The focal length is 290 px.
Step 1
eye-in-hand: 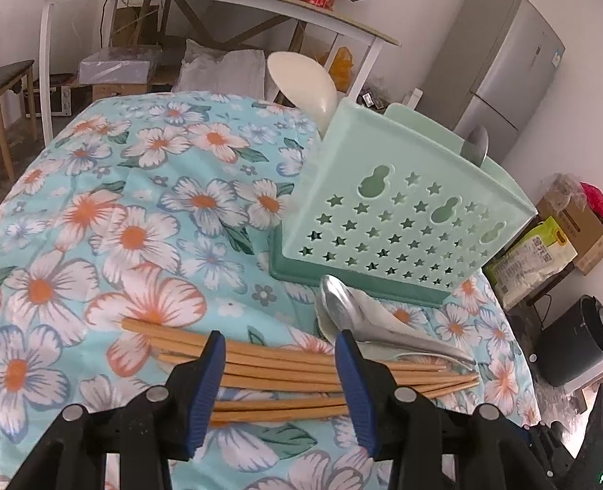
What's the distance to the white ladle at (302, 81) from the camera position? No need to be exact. approx. 0.16 m
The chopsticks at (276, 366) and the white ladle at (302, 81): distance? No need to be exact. approx. 0.17 m
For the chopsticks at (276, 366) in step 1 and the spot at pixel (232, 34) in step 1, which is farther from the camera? the spot at pixel (232, 34) in step 1
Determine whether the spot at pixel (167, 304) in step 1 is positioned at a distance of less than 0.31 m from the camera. yep
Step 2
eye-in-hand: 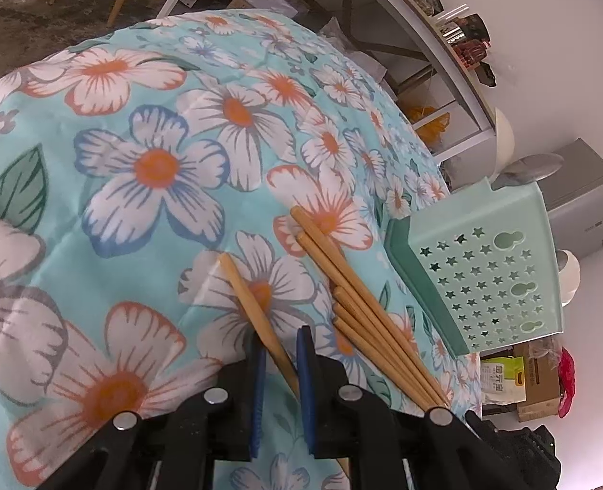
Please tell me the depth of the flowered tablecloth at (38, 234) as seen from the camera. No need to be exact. approx. 0.06 m
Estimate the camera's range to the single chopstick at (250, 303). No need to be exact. approx. 0.11 m
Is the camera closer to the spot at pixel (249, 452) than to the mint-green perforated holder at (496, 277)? yep
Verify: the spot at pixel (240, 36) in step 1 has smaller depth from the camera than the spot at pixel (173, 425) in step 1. nope
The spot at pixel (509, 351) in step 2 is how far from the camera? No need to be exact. approx. 1.36 m
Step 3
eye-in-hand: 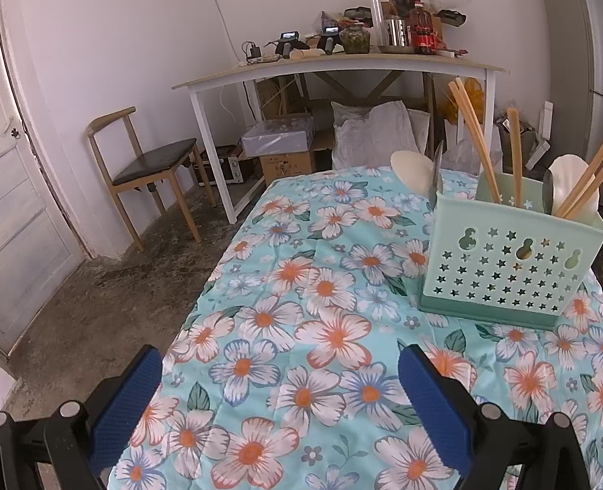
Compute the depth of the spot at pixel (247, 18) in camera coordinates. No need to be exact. approx. 1.79 m
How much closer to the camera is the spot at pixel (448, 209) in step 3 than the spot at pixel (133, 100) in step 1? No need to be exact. 0.11 m
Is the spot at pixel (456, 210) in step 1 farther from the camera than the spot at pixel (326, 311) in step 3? nope
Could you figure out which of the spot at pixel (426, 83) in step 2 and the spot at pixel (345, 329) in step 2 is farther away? the spot at pixel (426, 83) in step 2
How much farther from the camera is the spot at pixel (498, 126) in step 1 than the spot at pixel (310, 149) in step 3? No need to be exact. 0.32 m
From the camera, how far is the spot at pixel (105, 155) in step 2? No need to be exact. approx. 0.08 m
